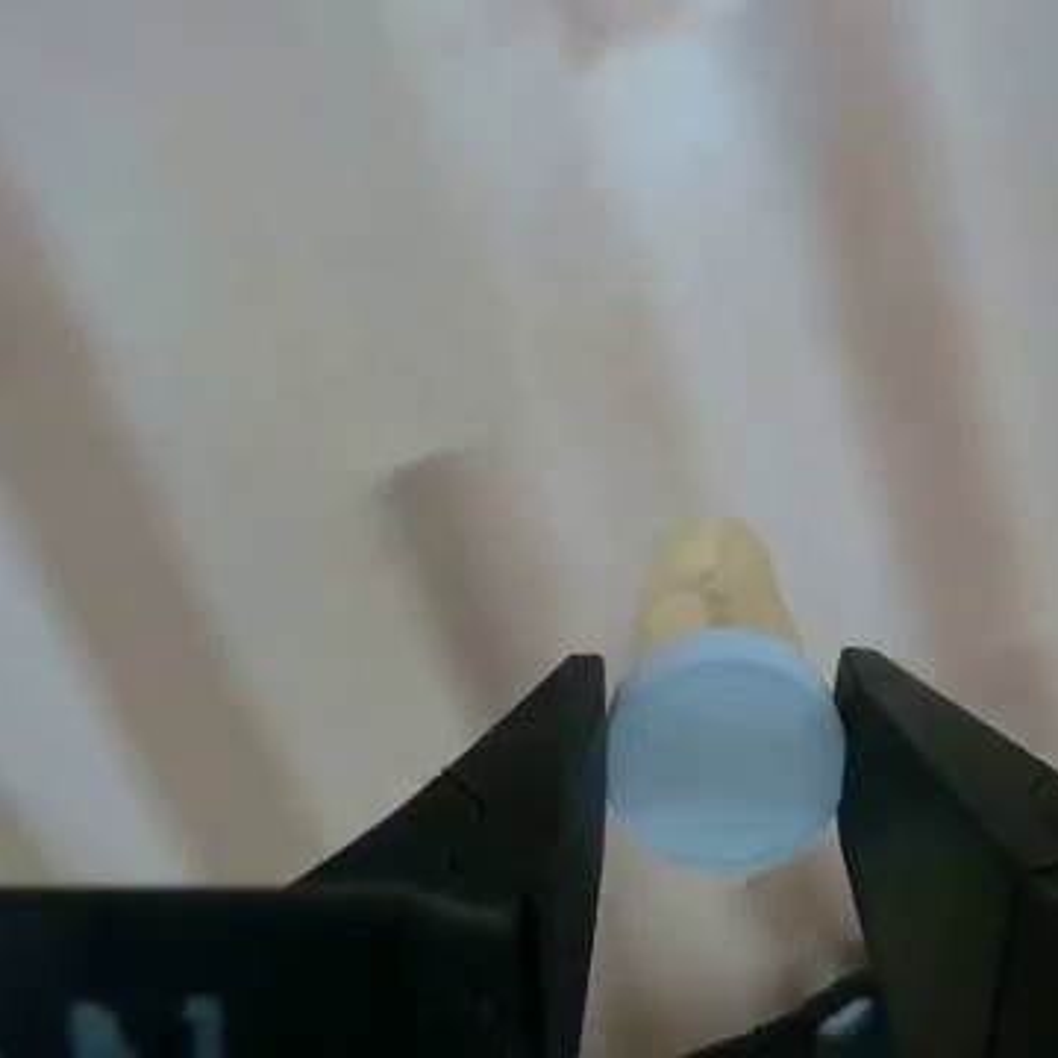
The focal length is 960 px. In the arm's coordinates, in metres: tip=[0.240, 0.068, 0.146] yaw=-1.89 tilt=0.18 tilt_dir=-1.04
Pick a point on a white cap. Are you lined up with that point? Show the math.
White cap: at (727, 739)
Spot straight below the gripper: (705, 697)
Offset right in the picture ≈ -0.002 m
Offset up in the picture ≈ 0.002 m
Picture right, in the arm's axes = (cos(yaw), sin(yaw)) = (cos(-1.89), sin(-1.89)) = (-0.314, -0.949)
Picture up, in the arm's axes = (-sin(yaw), cos(yaw)) = (0.949, -0.314)
Move = offset right × picture right + offset up × picture up = -0.002 × (-0.314, -0.949) + 0.002 × (0.949, -0.314) = (0.003, 0.001) m
Target = tip + move = (0.240, 0.068) + (0.003, 0.001) = (0.243, 0.069) m
Distance to move = √(0.003² + 0.001²) = 0.003 m
Lined up (within 0.02 m)? 0.003 < 0.02, so yes
